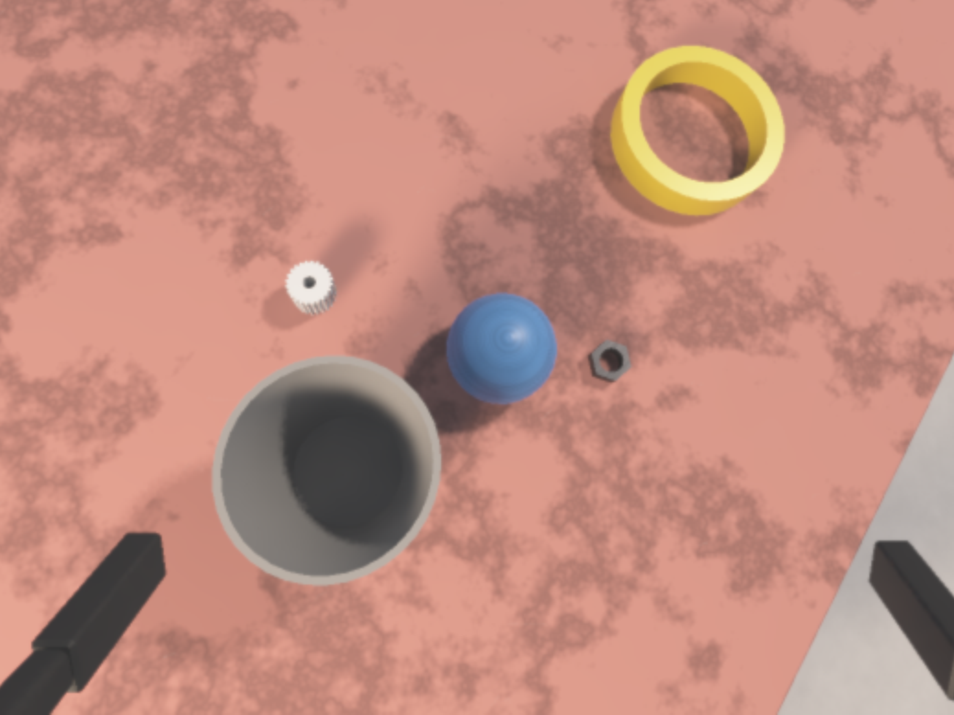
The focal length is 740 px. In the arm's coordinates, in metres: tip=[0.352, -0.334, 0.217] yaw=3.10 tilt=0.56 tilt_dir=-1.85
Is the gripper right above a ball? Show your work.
Ball: at (500, 348)
Where the gripper would land: (439, 504)
Offset right in the picture ≈ 0.022 m
Offset up in the picture ≈ 0.069 m
Picture right, in the arm's axes = (cos(yaw), sin(yaw)) = (cos(3.10), sin(3.10)) = (-0.999, 0.042)
Picture up, in the arm's axes = (-sin(yaw), cos(yaw)) = (-0.042, -0.999)
Move = offset right * picture right + offset up * picture up = 0.022 * (-0.999, 0.042) + 0.069 * (-0.042, -0.999) = (-0.025, -0.068) m
Goal = tip + move = (0.352, -0.334) + (-0.025, -0.068) = (0.327, -0.402) m
Length of the move = sqrt((-0.025)^2 + (-0.068)^2) = 0.072 m
Lined up (within 0.02 m)? 0.072 >= 0.02, so no
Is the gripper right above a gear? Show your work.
Gear: at (306, 280)
Where the gripper would land: (439, 504)
Offset right in the picture ≈ -0.070 m
Offset up in the picture ≈ 0.106 m
Picture right, in the arm's axes = (cos(yaw), sin(yaw)) = (cos(3.10), sin(3.10)) = (-0.999, 0.042)
Picture up, in the arm's axes = (-sin(yaw), cos(yaw)) = (-0.042, -0.999)
Move = offset right * picture right + offset up * picture up = -0.070 * (-0.999, 0.042) + 0.106 * (-0.042, -0.999) = (0.065, -0.109) m
Goal = tip + move = (0.352, -0.334) + (0.065, -0.109) = (0.417, -0.443) m
Length of the move = sqrt(0.065^2 + (-0.109)^2) = 0.127 m
Lined up (within 0.02 m)? 0.127 >= 0.02, so no
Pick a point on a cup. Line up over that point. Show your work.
Cup: at (326, 469)
Where the gripper would land: (439, 504)
Offset right in the picture ≈ -0.055 m
Offset up in the picture ≈ 0.016 m
Picture right, in the arm's axes = (cos(yaw), sin(yaw)) = (cos(3.10), sin(3.10)) = (-0.999, 0.042)
Picture up, in the arm's axes = (-sin(yaw), cos(yaw)) = (-0.042, -0.999)
Move = offset right * picture right + offset up * picture up = -0.055 * (-0.999, 0.042) + 0.016 * (-0.042, -0.999) = (0.054, -0.018) m
Goal = tip + move = (0.352, -0.334) + (0.054, -0.018) = (0.406, -0.352) m
Length of the move = sqrt(0.054^2 + (-0.018)^2) = 0.057 m
Lined up to begin with (within 0.02 m)? 0.057 >= 0.02, so no
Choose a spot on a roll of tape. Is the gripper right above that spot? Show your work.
Roll of tape: at (728, 89)
Where the gripper would land: (439, 504)
Offset right in the picture ≈ 0.162 m
Offset up in the picture ≈ 0.239 m
Picture right, in the arm's axes = (cos(yaw), sin(yaw)) = (cos(3.10), sin(3.10)) = (-0.999, 0.042)
Picture up, in the arm's axes = (-sin(yaw), cos(yaw)) = (-0.042, -0.999)
Move = offset right * picture right + offset up * picture up = 0.162 * (-0.999, 0.042) + 0.239 * (-0.042, -0.999) = (-0.172, -0.232) m
Goal = tip + move = (0.352, -0.334) + (-0.172, -0.232) = (0.180, -0.566) m
Length of the move = sqrt((-0.172)^2 + (-0.232)^2) = 0.289 m
Lined up (within 0.02 m)? 0.289 >= 0.02, so no
